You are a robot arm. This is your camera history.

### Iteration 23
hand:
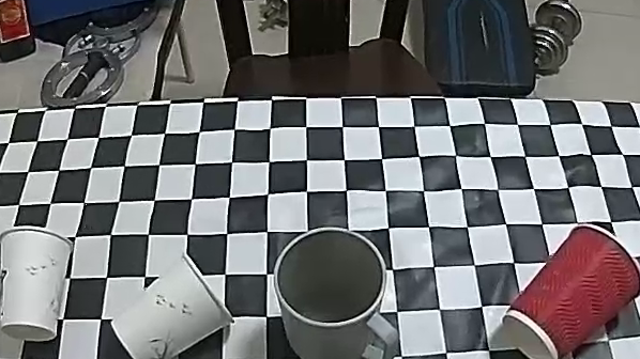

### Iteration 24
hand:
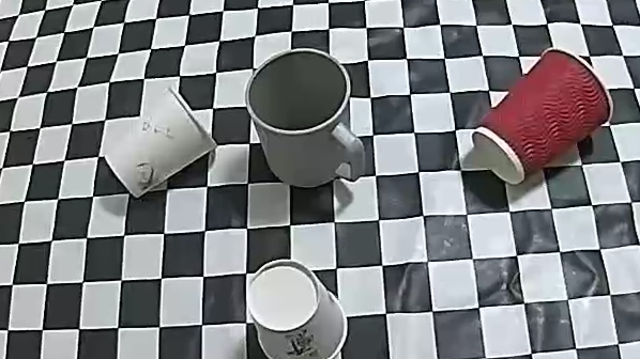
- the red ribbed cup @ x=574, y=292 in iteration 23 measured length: 12.0 cm
